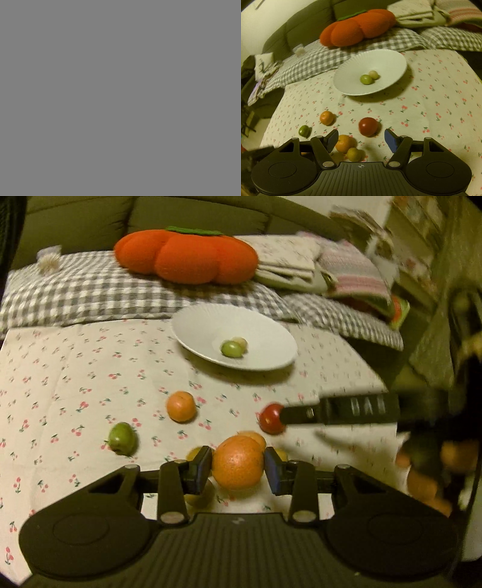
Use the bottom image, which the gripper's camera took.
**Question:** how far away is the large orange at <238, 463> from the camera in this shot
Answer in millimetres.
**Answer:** 137 mm

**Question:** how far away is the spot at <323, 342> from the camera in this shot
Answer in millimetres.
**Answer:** 497 mm

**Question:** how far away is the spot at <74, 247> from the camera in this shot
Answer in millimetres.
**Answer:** 543 mm

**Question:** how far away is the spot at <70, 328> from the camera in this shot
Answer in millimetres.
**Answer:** 322 mm

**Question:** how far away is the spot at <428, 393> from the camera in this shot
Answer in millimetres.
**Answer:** 91 mm

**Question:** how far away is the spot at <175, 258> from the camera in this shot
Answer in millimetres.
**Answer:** 358 mm

